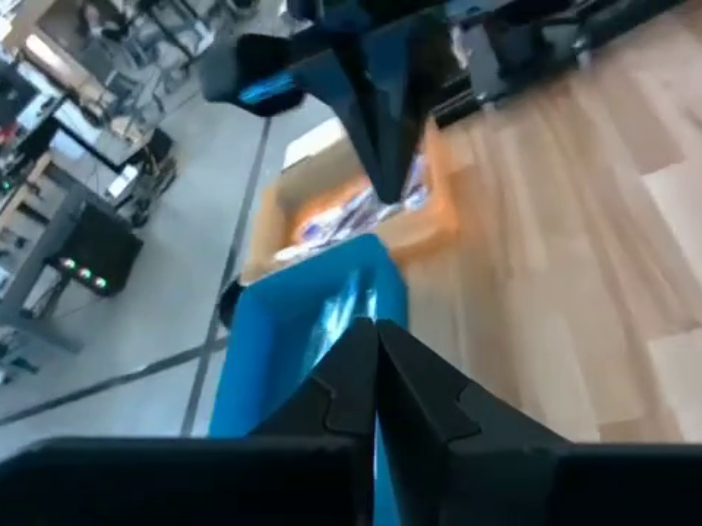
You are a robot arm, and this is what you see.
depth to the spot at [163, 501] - 0.04 m
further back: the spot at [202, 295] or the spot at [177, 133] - The spot at [177, 133]
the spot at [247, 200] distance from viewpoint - 2.97 m
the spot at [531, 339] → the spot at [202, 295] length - 2.44 m
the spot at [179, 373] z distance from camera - 2.30 m
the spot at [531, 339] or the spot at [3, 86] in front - The spot at [531, 339]
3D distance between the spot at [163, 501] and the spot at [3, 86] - 4.32 m
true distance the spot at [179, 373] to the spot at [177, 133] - 3.21 m
